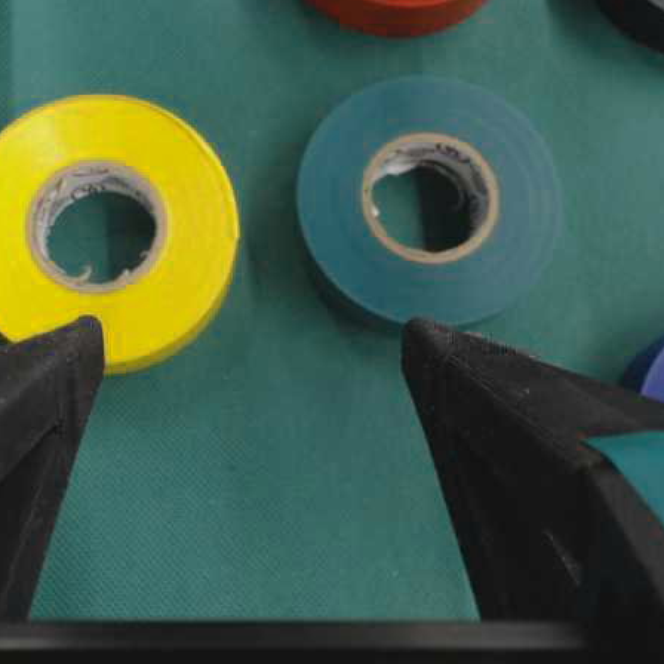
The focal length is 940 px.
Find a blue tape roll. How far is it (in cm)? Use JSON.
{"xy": [403, 123], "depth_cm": 25.5}
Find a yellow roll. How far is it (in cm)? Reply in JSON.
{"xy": [82, 145], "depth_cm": 25.0}
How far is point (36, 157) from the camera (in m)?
0.25
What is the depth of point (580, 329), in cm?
26.0
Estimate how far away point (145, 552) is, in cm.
24.3
